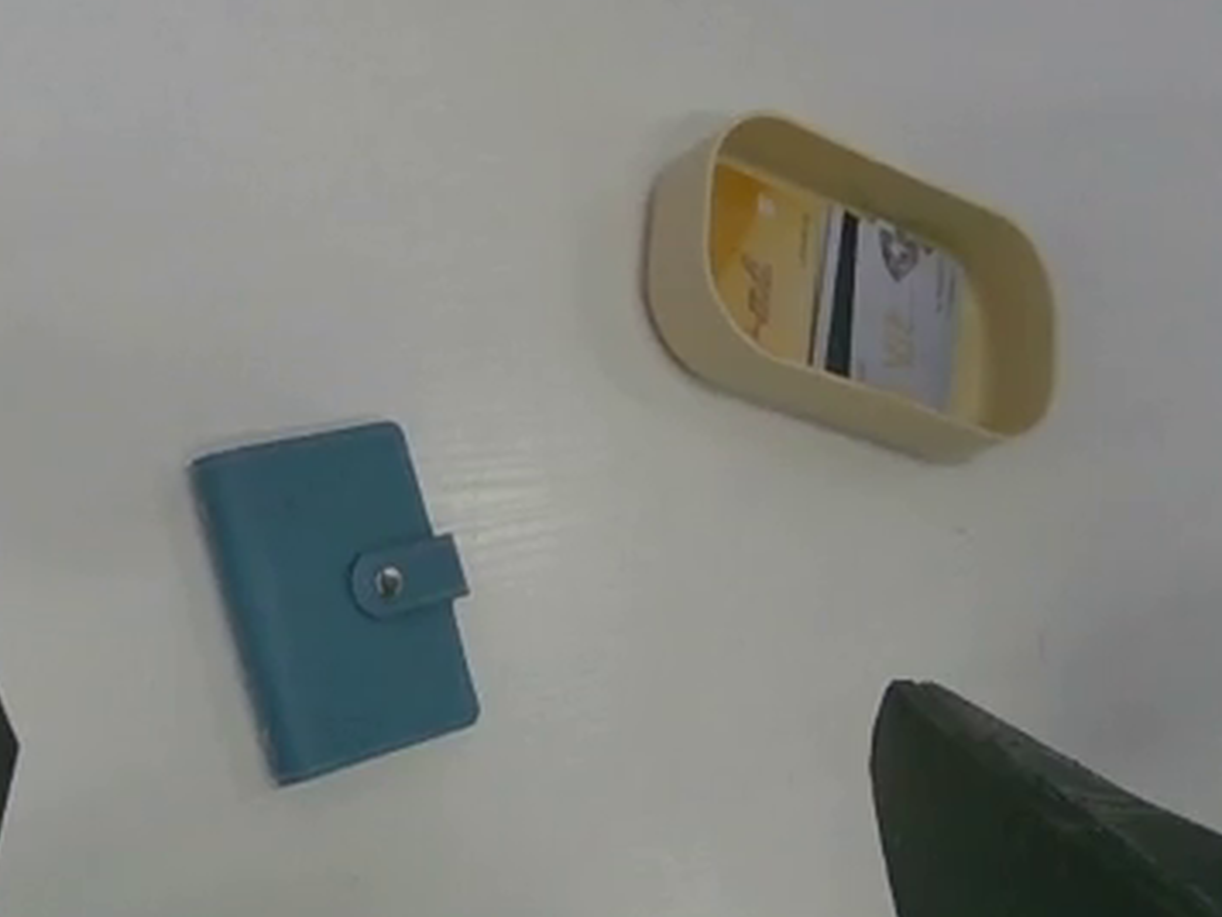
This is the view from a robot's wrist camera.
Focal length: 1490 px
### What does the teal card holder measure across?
78 millimeters

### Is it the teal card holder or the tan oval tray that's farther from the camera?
the tan oval tray

